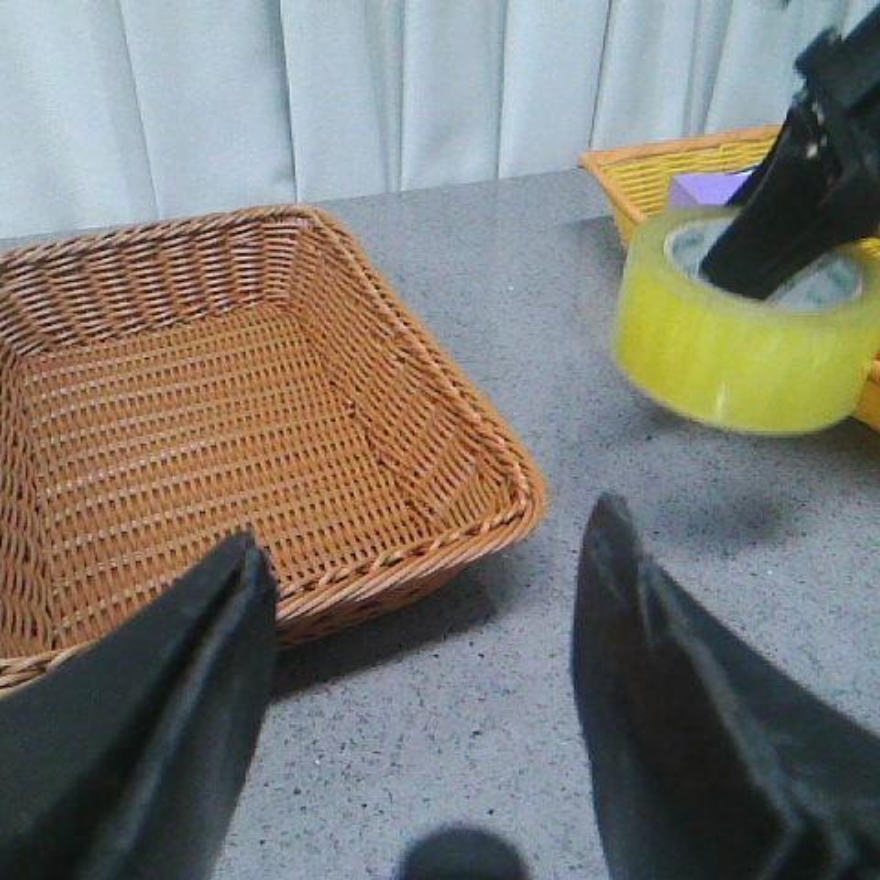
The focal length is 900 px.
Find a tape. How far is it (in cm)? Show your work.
Location: (776, 365)
Edges: (622, 286), (869, 362)
Size in the image = √((869 − 622)² + (362 − 286)²) = 258 px
Physical size ≈ 10.0 cm
Distance from the camera = focal length × physical size ÷ size in the image = 900 × 10.0 ÷ 258 = 34.9 cm
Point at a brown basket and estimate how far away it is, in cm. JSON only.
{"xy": [153, 389], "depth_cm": 52.9}
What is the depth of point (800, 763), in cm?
7.0
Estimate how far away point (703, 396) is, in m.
0.36
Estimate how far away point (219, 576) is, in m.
0.10
